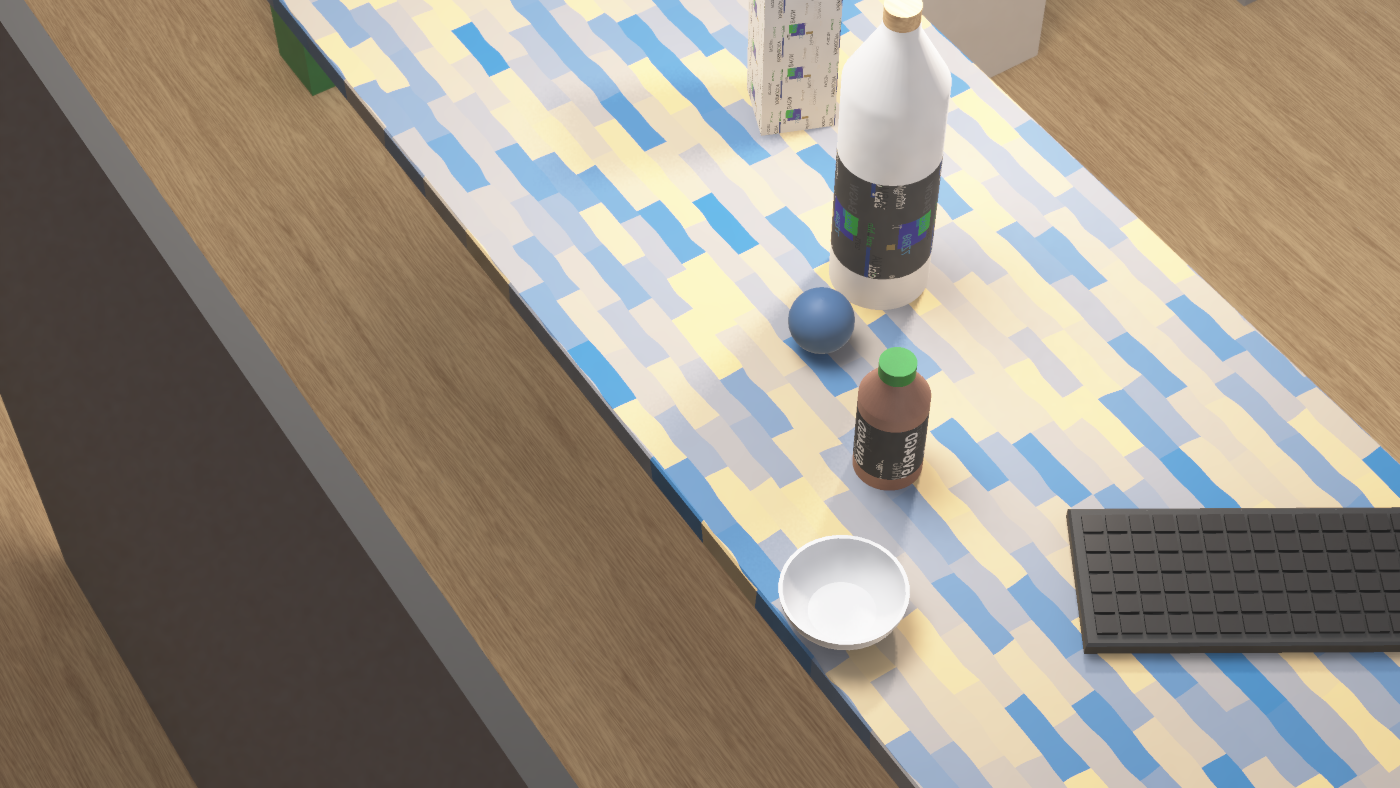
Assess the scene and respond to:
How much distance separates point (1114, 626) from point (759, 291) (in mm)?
446

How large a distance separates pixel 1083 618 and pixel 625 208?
0.576m

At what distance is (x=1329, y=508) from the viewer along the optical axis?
5.982ft

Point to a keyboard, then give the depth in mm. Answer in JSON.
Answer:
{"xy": [1237, 579], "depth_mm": 1777}

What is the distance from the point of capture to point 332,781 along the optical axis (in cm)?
165.2

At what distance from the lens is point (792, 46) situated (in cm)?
202.3

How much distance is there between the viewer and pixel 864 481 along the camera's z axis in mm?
1855

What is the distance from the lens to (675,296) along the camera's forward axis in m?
1.982

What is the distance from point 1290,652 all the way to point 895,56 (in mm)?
553

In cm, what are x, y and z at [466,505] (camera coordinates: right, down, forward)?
(-29.8, 14.2, 290.3)

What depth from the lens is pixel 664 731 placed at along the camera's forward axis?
106.18 inches

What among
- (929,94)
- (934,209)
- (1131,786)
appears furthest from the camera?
(934,209)

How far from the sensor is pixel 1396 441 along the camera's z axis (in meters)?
2.966

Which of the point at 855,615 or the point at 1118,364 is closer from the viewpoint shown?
the point at 855,615

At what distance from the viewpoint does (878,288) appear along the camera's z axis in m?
1.951

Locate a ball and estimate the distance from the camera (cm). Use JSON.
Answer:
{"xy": [821, 320], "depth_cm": 189.9}

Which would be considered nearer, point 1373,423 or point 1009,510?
point 1009,510

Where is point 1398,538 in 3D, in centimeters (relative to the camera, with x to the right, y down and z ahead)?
(55.3, 11.4, 180.1)

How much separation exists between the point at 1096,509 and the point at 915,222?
282mm
